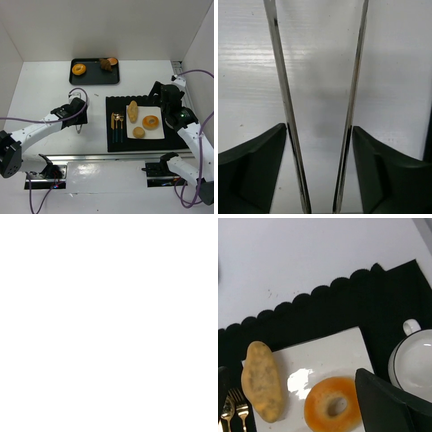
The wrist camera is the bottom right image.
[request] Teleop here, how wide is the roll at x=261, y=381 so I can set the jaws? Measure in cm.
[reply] About 6 centimetres.
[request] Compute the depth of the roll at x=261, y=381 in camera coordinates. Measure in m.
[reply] Close to 0.34 metres.
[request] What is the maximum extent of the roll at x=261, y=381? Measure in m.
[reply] I make the roll at x=261, y=381 about 0.13 metres.
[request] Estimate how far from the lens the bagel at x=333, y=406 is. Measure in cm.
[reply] The bagel at x=333, y=406 sits about 32 centimetres away.
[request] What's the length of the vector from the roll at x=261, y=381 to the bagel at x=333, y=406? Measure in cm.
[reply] 11 centimetres
